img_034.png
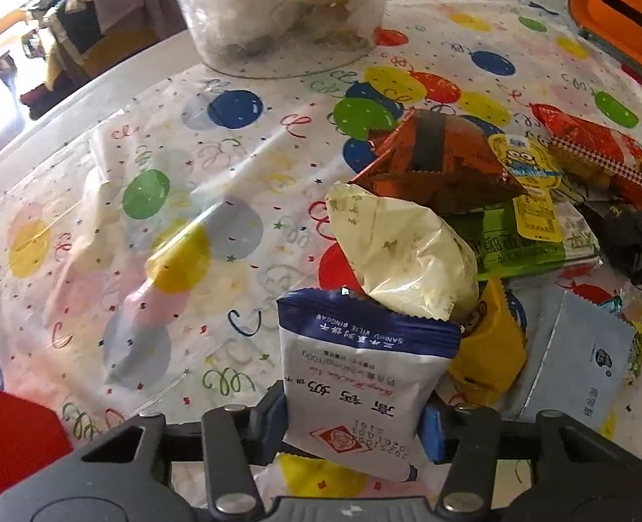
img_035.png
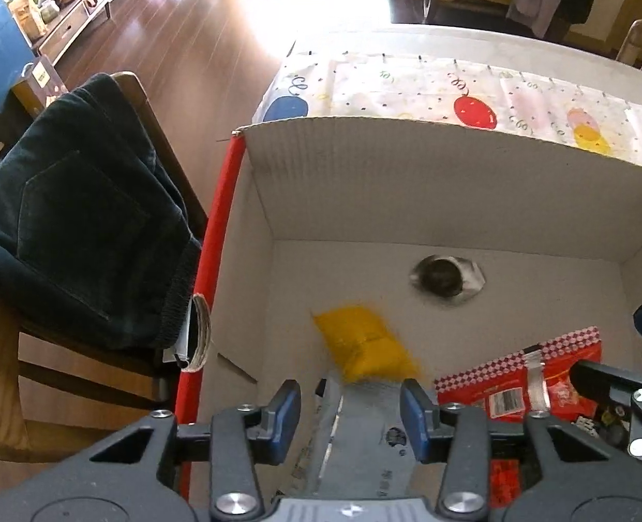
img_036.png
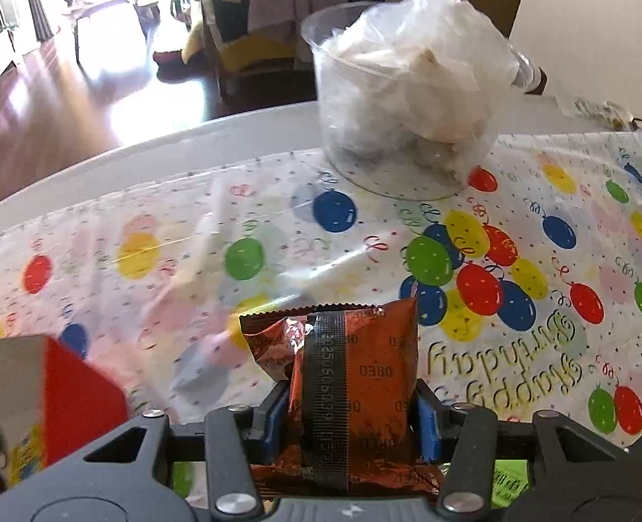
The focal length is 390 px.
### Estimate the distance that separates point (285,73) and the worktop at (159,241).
Close to 167.9 centimeters.

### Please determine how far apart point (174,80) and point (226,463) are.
The distance is about 244.1 centimeters.

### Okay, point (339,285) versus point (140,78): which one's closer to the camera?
Point (339,285), I think.

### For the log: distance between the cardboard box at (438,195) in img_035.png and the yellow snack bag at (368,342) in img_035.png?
~9.2 centimeters

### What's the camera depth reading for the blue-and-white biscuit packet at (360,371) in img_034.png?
Its depth is about 12.0 centimeters.

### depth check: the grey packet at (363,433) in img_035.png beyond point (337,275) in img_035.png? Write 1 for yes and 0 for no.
0

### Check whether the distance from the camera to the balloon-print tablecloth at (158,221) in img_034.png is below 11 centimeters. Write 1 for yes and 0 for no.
0

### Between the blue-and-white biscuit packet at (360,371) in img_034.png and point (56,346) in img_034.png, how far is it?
Just about 19.0 centimeters.

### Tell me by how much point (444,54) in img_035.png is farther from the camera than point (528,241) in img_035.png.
The gap is 12.9 centimeters.

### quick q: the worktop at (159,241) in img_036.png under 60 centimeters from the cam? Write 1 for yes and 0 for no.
1

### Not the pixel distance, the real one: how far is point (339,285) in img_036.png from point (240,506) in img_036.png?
Around 26.8 centimeters, point to point.

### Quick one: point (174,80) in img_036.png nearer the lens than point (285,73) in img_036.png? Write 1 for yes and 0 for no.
0

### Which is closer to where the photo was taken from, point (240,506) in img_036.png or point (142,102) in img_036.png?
Point (240,506) in img_036.png is nearer.

